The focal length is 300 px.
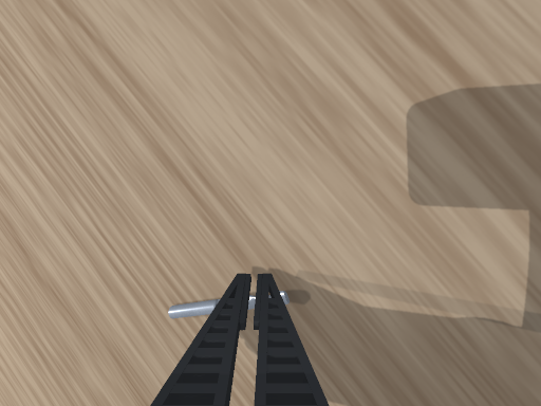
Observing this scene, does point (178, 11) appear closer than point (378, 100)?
No

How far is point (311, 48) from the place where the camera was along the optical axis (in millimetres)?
124

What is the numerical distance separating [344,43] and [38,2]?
0.593 ft

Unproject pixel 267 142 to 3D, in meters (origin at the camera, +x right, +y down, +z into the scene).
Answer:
(-0.001, -0.028, 0.138)

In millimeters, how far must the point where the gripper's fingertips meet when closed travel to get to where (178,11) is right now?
132

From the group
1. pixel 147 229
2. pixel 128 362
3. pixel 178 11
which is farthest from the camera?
pixel 128 362

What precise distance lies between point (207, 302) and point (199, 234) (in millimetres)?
37

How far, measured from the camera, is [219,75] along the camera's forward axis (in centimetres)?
14.1

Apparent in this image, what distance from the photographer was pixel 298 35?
0.411 feet

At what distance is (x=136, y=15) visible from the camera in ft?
0.496

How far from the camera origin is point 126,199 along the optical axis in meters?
0.174

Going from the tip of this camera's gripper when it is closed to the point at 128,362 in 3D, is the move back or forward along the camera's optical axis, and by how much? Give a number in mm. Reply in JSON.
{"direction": "forward", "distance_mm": 56}

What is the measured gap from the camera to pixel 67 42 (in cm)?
17.0

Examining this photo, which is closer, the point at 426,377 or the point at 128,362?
the point at 426,377

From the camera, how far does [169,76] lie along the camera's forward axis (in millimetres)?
150

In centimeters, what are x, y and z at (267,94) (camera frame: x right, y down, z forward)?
(-0.1, -4.9, 13.4)

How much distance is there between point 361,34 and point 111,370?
249mm

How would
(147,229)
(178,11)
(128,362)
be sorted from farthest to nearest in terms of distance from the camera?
(128,362) → (147,229) → (178,11)

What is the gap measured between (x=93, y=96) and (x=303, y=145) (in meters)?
0.127

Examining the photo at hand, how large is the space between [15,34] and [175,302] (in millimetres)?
192

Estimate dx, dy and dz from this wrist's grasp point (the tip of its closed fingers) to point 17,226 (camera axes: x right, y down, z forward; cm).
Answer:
(-17.5, -1.8, 7.4)

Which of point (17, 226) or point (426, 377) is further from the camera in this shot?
point (17, 226)

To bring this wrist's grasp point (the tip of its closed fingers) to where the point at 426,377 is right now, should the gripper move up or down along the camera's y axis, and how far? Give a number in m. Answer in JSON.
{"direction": "down", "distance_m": 0.041}

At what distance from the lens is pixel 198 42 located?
0.465 feet

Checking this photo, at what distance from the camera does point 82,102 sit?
0.570 feet

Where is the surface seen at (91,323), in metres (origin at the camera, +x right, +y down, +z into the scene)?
(-0.123, 0.082, 0.204)

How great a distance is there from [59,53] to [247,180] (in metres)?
0.138
